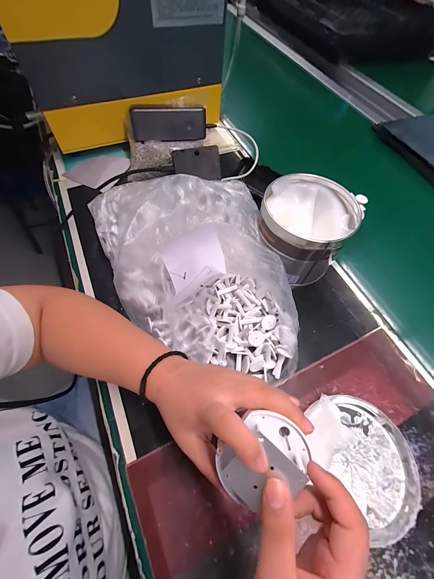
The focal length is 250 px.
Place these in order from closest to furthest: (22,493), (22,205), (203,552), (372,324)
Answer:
(22,493)
(203,552)
(372,324)
(22,205)

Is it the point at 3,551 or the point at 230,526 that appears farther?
the point at 230,526

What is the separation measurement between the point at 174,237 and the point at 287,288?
0.149 metres

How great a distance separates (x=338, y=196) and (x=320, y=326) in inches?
7.31

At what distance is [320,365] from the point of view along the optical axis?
1.081 feet

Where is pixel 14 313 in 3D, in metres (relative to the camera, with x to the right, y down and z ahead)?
(-0.199, 0.024, 0.250)

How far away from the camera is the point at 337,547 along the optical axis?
0.486 feet

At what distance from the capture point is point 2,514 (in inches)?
7.57

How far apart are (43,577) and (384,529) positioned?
297 mm

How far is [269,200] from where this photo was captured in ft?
1.226

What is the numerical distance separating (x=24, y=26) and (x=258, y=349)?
74.9cm

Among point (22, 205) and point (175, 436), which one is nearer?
point (175, 436)

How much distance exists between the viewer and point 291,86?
1.025 metres

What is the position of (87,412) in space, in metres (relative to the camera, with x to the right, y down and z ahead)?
(-0.221, 0.211, 0.436)

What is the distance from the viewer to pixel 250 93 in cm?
106.0

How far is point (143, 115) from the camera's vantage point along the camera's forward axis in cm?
42.9

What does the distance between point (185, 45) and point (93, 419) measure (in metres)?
0.696

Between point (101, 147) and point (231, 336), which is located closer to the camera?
point (231, 336)

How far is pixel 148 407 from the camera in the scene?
0.291 m

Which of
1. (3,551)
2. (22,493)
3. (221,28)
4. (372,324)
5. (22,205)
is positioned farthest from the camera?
(22,205)

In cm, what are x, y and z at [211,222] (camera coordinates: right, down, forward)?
(-0.6, -7.8, 29.5)

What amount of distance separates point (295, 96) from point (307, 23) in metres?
0.209

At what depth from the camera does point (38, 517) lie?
207mm
